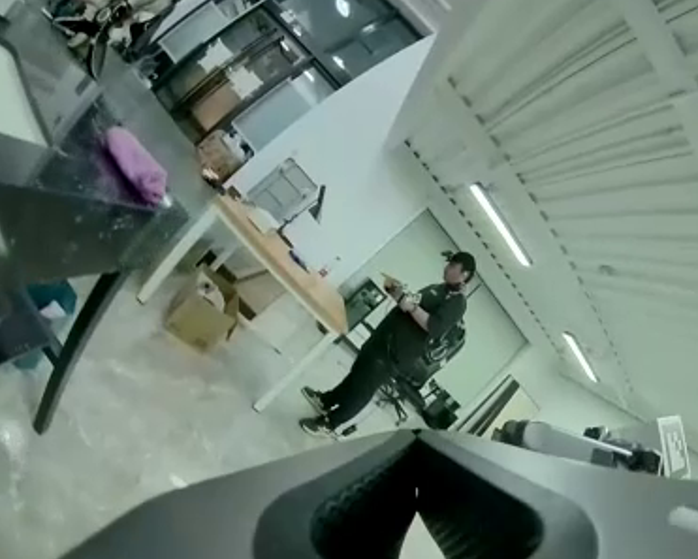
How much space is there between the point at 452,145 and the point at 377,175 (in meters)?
1.370

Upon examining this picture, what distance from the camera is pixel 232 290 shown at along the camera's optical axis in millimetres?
2002

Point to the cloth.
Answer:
(134, 160)

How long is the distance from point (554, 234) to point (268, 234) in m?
2.852

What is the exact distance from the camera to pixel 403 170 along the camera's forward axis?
167.74 inches

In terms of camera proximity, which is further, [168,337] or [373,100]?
[373,100]

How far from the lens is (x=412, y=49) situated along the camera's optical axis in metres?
3.942

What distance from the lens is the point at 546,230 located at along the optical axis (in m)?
2.624

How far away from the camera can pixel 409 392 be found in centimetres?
381.7

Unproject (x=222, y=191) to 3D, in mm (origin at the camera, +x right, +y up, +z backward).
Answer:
(-1823, 1255, -3987)

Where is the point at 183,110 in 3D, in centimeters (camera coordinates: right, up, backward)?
(-283.1, 277.1, -421.2)

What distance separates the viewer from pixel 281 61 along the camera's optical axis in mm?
4217

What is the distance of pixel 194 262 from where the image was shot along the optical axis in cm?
240.7

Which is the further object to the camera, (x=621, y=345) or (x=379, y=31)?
(x=379, y=31)

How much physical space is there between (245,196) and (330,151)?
1417mm

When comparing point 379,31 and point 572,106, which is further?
point 379,31

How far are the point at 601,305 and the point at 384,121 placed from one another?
402.1 centimetres

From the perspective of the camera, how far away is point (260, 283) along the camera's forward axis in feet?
9.568
